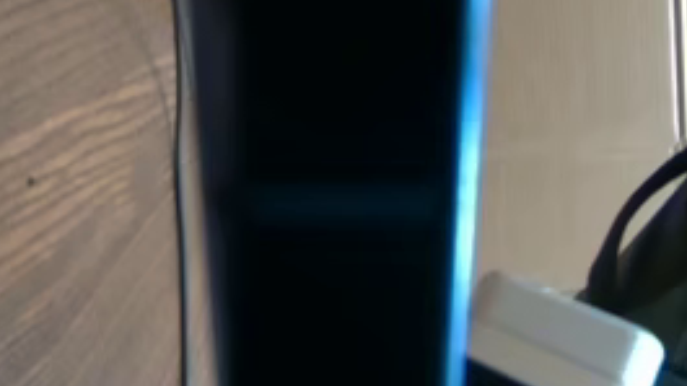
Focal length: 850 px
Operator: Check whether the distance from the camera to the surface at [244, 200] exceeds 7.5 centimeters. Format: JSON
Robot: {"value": false}
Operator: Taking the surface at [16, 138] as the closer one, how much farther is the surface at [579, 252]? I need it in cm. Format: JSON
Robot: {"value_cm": 69.1}
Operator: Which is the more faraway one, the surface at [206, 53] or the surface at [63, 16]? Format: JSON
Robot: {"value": "surface at [63, 16]"}
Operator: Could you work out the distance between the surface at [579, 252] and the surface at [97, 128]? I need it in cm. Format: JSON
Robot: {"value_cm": 74.7}
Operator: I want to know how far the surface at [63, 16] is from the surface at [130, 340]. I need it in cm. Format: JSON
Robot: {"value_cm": 17.1}
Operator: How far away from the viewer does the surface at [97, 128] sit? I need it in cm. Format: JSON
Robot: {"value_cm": 42.1}
